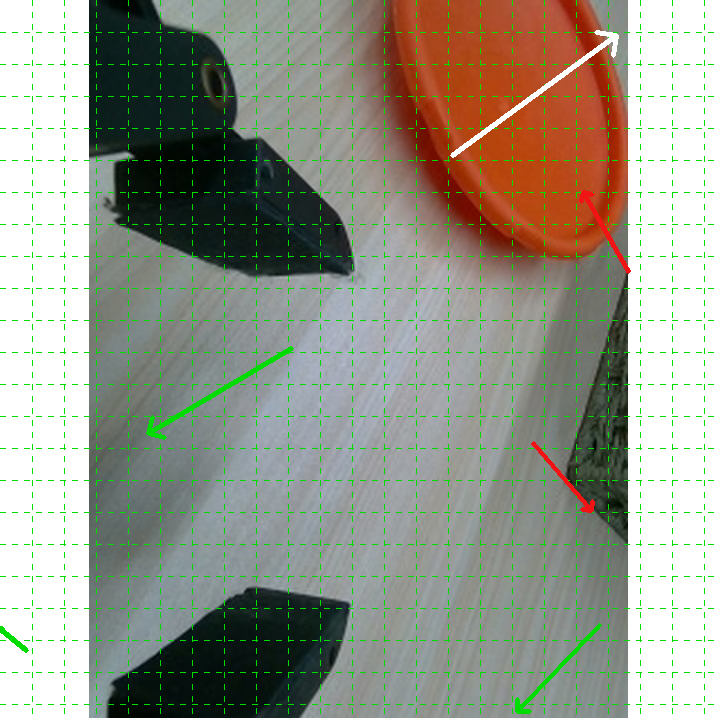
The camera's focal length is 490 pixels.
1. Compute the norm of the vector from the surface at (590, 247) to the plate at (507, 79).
3.4 in
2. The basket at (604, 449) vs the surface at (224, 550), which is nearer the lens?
the surface at (224, 550)
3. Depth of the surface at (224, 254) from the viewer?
3.5 in
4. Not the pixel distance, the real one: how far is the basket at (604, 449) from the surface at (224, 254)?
7.8 in
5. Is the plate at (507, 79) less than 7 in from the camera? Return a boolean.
false
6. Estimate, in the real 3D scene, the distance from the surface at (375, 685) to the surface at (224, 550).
2.8 in
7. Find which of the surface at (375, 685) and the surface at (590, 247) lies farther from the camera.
the surface at (590, 247)
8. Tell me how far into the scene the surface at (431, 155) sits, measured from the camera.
8.0 in
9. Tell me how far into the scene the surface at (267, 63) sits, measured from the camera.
6.5 in
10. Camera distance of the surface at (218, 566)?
5.2 in
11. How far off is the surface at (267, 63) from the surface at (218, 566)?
6.3 in
